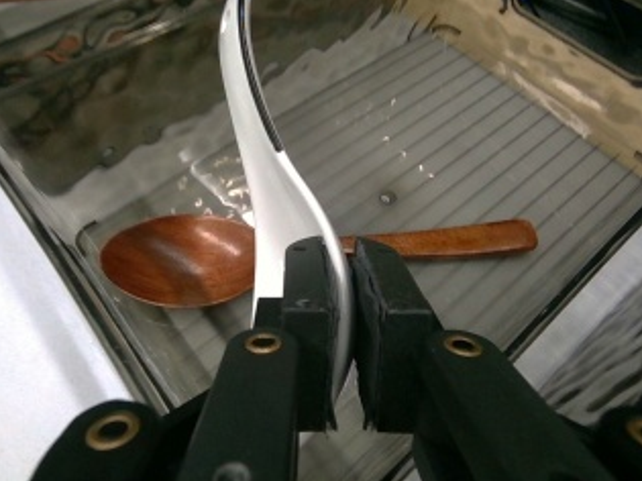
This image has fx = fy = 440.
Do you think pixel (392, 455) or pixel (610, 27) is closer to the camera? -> Pixel (392, 455).
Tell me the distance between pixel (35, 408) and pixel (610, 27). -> roughly 30.3 centimeters
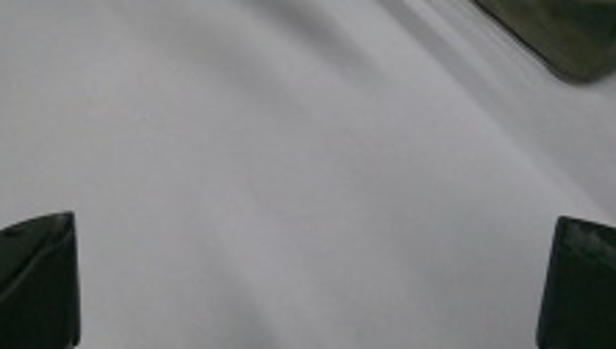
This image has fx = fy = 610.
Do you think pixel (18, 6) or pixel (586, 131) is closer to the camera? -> Pixel (586, 131).
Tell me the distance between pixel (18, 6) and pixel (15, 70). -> roughly 3.8 centimeters
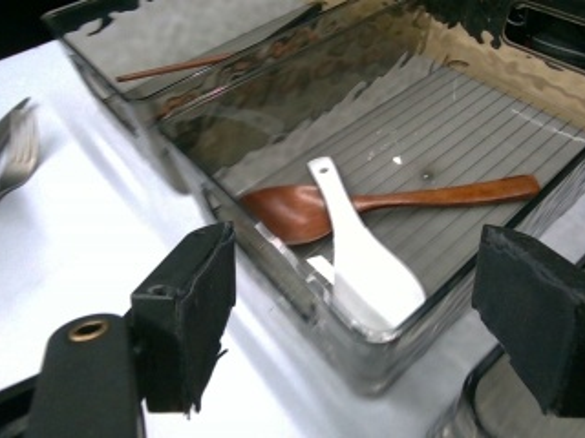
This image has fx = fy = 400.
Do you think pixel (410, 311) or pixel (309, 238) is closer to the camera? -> Pixel (410, 311).
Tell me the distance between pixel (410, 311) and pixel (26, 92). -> roughly 39.7 centimeters
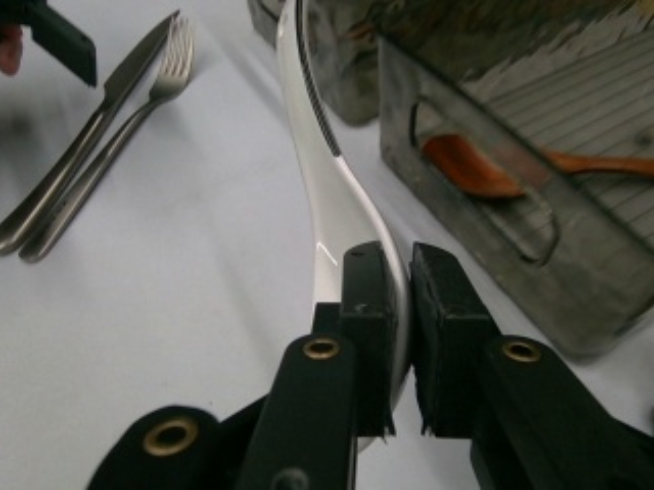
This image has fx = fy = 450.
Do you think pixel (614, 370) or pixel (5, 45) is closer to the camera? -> Pixel (614, 370).
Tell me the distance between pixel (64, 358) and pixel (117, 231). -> roughly 7.0 centimeters
